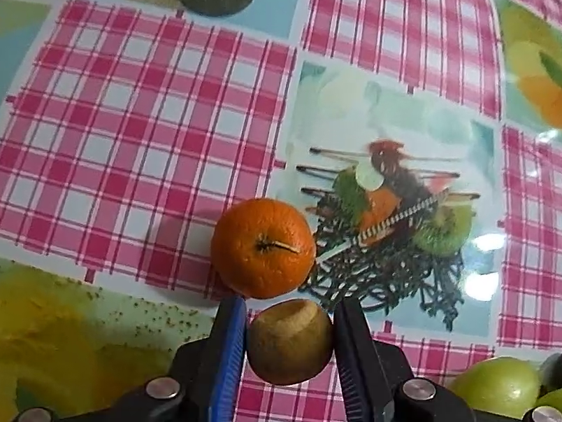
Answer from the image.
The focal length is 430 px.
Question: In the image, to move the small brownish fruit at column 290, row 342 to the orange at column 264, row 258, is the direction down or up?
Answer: Up.

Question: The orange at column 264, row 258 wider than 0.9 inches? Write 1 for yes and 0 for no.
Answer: 1

